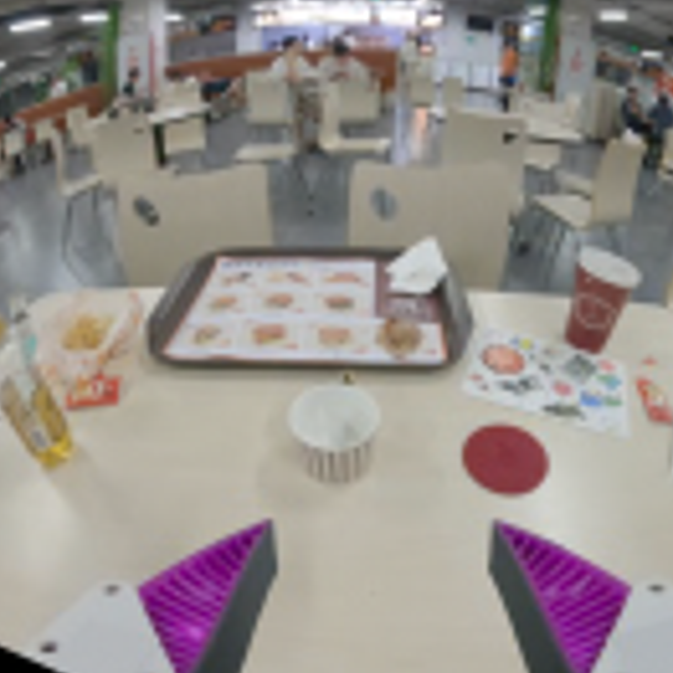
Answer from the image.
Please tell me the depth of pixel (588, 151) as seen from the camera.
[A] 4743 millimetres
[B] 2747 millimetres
[A] 4743 millimetres
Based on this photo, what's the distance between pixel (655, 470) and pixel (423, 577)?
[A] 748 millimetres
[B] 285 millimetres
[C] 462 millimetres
[B] 285 millimetres
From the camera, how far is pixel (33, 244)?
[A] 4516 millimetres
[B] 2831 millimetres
[B] 2831 millimetres
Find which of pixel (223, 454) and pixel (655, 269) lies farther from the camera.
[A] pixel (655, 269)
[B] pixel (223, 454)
[A] pixel (655, 269)
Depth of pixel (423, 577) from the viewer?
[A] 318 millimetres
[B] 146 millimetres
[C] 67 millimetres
[A] 318 millimetres
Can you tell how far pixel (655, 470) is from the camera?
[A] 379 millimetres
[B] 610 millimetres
[A] 379 millimetres
